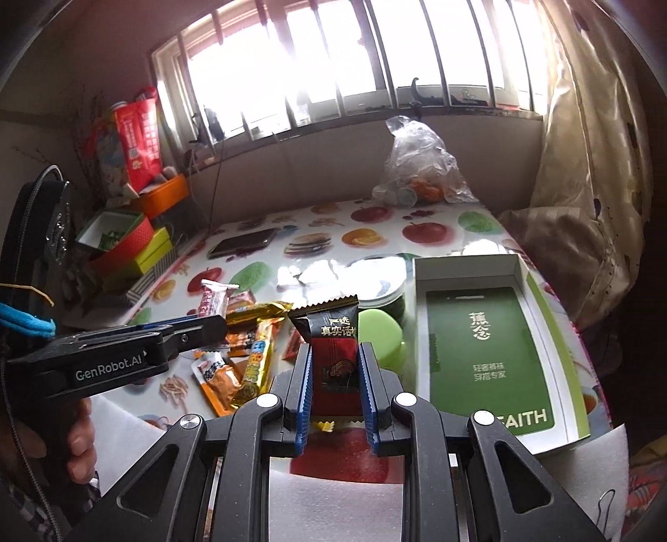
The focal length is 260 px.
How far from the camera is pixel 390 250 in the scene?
40.9cm

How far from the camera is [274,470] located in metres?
0.172

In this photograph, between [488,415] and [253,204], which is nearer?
[488,415]

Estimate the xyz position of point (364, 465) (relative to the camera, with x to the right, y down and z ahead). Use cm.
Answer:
(2.6, 14.6, 16.8)

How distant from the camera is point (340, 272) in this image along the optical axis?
390mm

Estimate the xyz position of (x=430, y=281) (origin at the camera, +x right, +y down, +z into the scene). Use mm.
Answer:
(127, -4, 316)

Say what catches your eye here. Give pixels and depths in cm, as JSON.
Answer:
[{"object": "black-and-red packet", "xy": [333, 346], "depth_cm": 11.8}, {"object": "open box", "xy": [492, 350], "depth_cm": 21.5}]

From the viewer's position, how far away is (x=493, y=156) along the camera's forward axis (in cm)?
52.9

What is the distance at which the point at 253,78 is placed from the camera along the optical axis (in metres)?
0.545

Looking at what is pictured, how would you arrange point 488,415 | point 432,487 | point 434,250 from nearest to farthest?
point 432,487, point 488,415, point 434,250

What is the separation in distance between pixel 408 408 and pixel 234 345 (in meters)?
0.275

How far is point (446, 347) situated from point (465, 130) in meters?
0.587

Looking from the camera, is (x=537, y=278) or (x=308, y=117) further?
(x=308, y=117)

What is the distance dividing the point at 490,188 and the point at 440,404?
0.635m

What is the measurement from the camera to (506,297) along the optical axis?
259mm

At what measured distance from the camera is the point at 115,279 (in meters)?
0.542

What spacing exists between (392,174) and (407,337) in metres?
0.392

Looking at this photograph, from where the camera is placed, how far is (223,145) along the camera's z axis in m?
0.655
